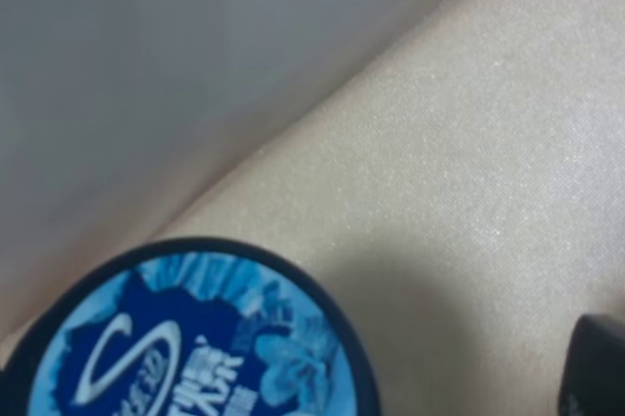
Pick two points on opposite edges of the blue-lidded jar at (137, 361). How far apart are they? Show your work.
Real span ≈ 4.6 cm
Edges: (10, 361), (367, 361)
Span in pixels = 367 - 10 = 357 px
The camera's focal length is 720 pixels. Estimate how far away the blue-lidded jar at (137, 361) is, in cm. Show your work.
Depth = focal length * real span / span in pixels = 720 * 4.6 / 357 = 9.3 cm
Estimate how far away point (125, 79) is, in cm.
17.9
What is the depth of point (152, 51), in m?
0.177
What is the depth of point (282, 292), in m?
0.097
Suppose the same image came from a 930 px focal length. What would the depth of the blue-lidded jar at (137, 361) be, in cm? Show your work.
Depth = focal length * real span / span in pixels = 930 * 4.6 / 357 = 12.0 cm
